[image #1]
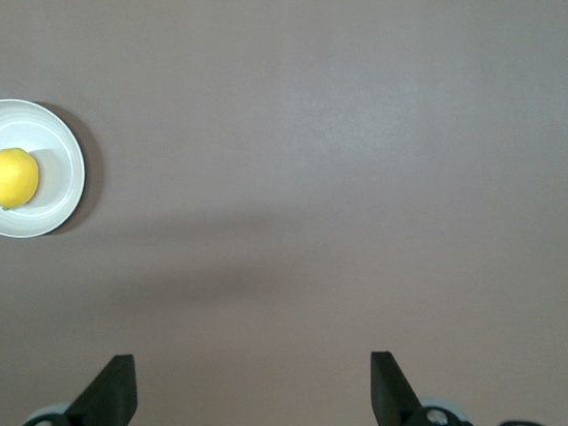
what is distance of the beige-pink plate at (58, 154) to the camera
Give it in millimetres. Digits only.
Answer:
578
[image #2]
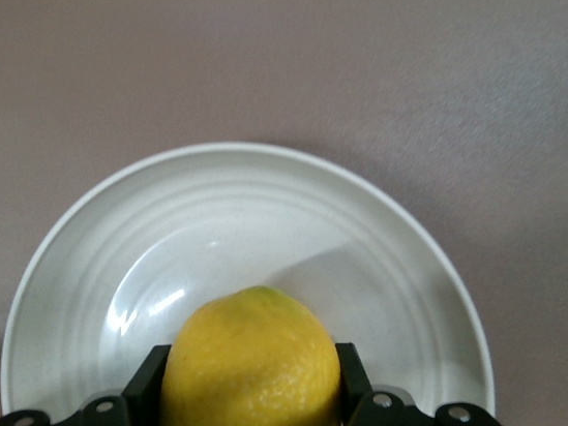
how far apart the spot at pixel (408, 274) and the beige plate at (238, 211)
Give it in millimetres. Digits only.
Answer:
75
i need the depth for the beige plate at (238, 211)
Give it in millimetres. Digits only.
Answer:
173
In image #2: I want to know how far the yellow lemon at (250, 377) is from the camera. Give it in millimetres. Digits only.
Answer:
112
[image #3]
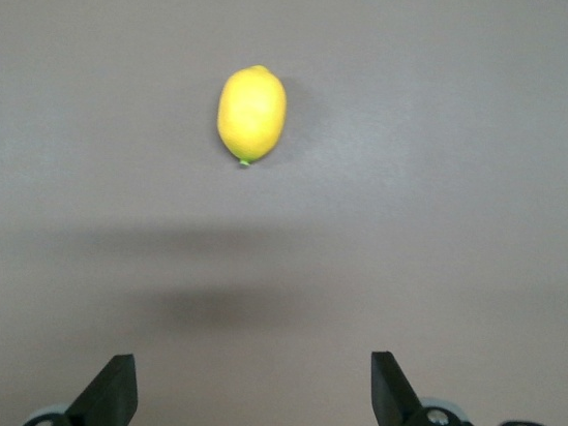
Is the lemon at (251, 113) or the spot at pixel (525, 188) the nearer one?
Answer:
lemon at (251, 113)
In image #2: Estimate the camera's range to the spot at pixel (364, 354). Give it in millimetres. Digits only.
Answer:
170
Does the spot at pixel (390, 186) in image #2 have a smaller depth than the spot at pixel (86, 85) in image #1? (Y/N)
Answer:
Y.
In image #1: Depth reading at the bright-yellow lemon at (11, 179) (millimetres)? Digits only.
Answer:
532
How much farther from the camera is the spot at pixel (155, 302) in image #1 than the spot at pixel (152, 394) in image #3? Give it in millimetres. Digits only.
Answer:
185
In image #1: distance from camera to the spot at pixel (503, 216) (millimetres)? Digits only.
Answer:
588
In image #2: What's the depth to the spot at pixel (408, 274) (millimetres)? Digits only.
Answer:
161
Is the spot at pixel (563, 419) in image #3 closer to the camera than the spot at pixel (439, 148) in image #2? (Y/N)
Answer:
N.
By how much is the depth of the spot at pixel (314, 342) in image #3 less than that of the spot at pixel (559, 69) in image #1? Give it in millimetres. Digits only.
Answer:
137
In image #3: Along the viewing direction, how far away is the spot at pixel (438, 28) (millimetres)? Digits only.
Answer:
399
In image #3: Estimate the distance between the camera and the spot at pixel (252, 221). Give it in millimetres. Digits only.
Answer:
414
